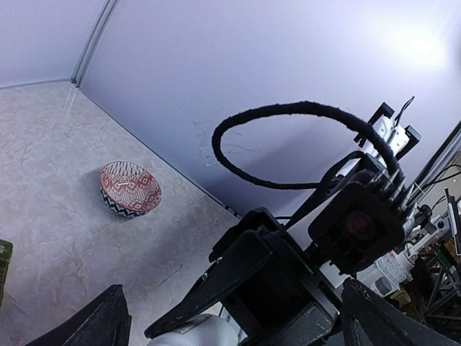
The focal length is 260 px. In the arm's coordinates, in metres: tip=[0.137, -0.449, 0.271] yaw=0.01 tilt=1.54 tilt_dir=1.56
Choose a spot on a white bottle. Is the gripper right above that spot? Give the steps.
White bottle: pixel (207, 329)
Spot straight below the gripper: (206, 321)
Error right in the image ≈ 0.000 m
Error up in the image ≈ -0.005 m
Image right, in the arm's axes = (cos(yaw), sin(yaw)) = (cos(0.01), sin(0.01)) = (1.000, 0.010)
Image up, in the arm's axes = (-sin(yaw), cos(yaw)) = (-0.010, 1.000)
Move = error right × image right + error up × image up = 0.000 × (1.000, 0.010) + (-0.005) × (-0.010, 1.000) = (0.000, -0.005) m
Target = tip + move = (0.137, -0.449) + (0.000, -0.005) = (0.137, -0.454) m
Distance to move = √(0.000² + (-0.005)²) = 0.005 m
Lined up (within 0.02 m)? 0.005 < 0.02, so yes
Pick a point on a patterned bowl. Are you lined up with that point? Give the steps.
Patterned bowl: pixel (130, 190)
Spot straight below the gripper: (206, 321)
Error right in the image ≈ -0.076 m
Error up in the image ≈ 0.336 m
Image right, in the arm's axes = (cos(yaw), sin(yaw)) = (cos(0.01), sin(0.01)) = (1.000, 0.010)
Image up, in the arm's axes = (-sin(yaw), cos(yaw)) = (-0.010, 1.000)
Move = error right × image right + error up × image up = -0.076 × (1.000, 0.010) + 0.336 × (-0.010, 1.000) = (-0.079, 0.335) m
Target = tip + move = (0.137, -0.449) + (-0.079, 0.335) = (0.058, -0.114) m
Distance to move = √((-0.079)² + 0.335²) = 0.344 m
Lined up (within 0.02 m)? 0.344 ≥ 0.02, so no
